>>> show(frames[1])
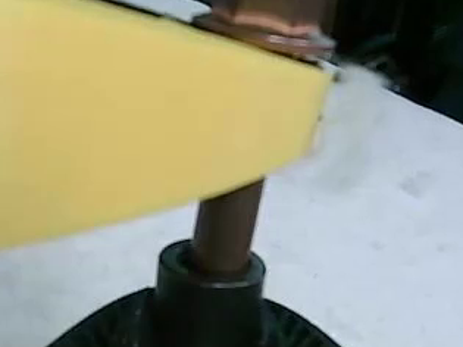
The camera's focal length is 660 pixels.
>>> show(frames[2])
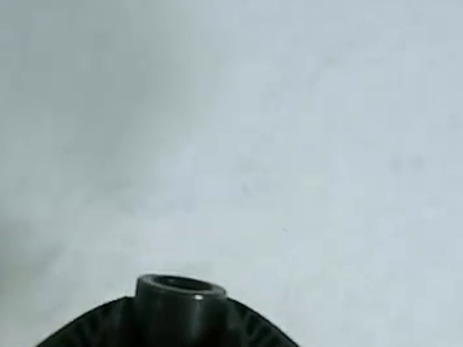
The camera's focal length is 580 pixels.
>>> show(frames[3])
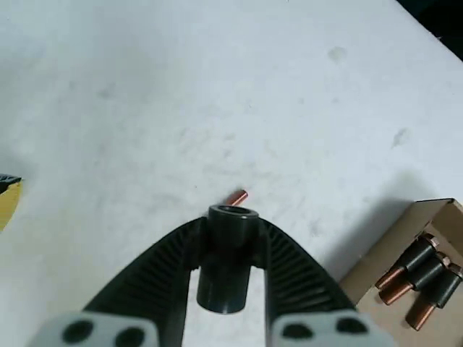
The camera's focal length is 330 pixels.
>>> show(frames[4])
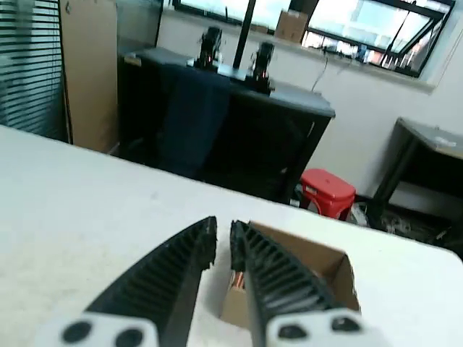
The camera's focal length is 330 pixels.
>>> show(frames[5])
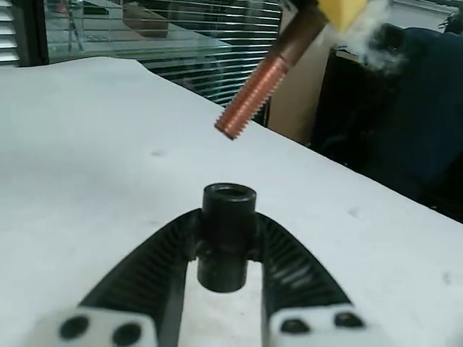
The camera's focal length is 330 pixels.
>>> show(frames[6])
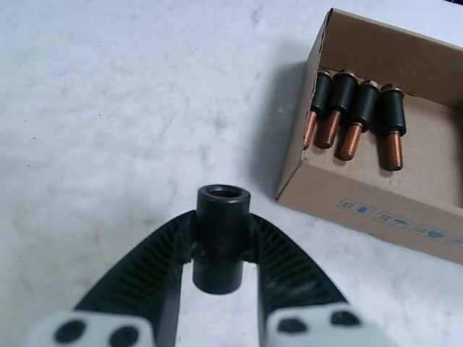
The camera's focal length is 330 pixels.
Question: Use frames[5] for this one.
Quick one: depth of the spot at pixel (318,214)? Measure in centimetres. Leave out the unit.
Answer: 37.3

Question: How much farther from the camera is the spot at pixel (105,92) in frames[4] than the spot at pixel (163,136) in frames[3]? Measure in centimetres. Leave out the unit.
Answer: 129.6

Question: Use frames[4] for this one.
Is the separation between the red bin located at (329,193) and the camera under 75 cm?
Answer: no

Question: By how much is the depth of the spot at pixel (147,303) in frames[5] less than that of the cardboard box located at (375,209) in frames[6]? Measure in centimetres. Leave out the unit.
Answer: 10.1

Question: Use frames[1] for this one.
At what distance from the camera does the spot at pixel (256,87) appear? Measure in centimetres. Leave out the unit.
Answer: 8.5

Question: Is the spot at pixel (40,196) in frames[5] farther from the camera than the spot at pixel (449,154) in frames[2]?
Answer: yes

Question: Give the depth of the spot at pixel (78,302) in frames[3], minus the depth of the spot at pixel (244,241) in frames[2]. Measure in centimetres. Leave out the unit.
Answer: 9.0

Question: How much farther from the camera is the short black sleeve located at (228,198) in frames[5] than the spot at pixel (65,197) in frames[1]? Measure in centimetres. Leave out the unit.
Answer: 5.3

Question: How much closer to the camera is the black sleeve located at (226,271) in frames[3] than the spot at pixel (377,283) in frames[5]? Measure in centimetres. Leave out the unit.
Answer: 17.2

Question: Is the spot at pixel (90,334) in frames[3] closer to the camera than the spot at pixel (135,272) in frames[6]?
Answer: yes

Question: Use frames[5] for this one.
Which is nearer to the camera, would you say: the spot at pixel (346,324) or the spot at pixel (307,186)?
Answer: spot at pixel (346,324)

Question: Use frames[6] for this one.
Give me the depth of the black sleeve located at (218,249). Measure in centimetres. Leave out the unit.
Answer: 12.2

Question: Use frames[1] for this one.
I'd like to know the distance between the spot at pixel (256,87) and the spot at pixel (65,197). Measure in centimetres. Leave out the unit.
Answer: 3.1

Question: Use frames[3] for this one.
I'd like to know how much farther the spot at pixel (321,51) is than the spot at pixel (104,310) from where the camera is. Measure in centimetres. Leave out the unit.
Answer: 25.1

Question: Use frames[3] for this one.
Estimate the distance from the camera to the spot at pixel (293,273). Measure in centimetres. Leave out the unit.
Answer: 9.7

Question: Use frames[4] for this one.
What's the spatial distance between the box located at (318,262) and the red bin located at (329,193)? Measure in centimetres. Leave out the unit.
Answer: 116.6

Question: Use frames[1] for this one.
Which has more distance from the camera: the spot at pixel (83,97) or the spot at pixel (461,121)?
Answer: spot at pixel (461,121)

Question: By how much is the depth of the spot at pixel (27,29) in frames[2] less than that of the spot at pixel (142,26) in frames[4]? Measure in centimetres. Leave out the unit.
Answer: 162.4

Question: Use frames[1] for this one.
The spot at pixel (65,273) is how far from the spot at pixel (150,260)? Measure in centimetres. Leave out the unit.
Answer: 3.8

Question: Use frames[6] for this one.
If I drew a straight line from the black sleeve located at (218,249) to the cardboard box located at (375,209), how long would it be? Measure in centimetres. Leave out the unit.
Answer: 10.7

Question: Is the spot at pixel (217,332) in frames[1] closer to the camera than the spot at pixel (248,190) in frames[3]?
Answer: yes

